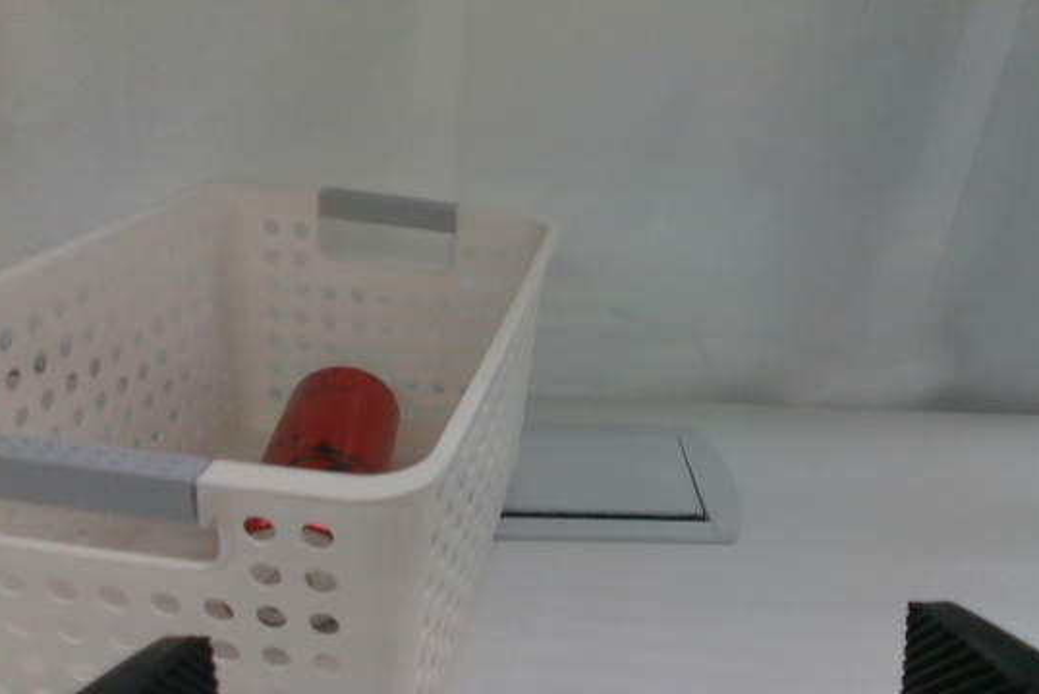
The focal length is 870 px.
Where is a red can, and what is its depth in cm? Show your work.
Position in the image: (335, 435)
Opposite edges: (285, 413), (397, 425)
Apparent size = sqrt((397 - 285)^2 + (425 - 413)^2) = 113 px
Real size: about 5.3 cm
Distance from the camera = focal length * real size / apparent size = 870 * 5.3 / 113 = 40.8 cm
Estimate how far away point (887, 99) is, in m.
0.51
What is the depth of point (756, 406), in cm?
55.2
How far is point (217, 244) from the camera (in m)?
0.44
